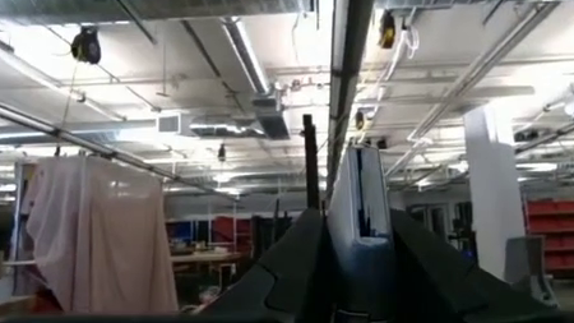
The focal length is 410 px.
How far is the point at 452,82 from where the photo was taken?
473.2 centimetres

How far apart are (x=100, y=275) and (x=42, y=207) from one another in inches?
21.71

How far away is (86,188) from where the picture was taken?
8.895 ft

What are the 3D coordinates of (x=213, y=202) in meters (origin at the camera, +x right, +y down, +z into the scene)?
(-1.047, 0.589, 6.065)

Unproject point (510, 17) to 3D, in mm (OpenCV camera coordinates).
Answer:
(2028, -1307, 3567)

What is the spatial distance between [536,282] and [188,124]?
458.5cm

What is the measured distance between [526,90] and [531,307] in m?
5.622

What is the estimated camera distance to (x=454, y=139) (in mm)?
5664

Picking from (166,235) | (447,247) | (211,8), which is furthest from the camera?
(166,235)

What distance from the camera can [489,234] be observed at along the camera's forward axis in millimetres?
4655

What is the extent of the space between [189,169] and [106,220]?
3.348m

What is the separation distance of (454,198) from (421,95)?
66.02 inches

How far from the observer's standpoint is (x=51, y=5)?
103.21 inches

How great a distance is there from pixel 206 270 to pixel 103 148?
257.0 centimetres

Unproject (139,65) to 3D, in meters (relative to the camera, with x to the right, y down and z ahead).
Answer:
(-1.598, -1.044, 4.611)

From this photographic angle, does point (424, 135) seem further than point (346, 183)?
Yes

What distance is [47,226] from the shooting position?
2644 mm

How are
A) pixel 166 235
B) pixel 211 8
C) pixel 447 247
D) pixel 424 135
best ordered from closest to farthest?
1. pixel 447 247
2. pixel 211 8
3. pixel 166 235
4. pixel 424 135

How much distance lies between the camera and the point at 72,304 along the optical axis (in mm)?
2531

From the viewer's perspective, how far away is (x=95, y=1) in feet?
8.429

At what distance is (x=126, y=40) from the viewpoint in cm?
415.4

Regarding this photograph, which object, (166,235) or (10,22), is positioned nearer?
(10,22)

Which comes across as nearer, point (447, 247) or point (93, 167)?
point (447, 247)
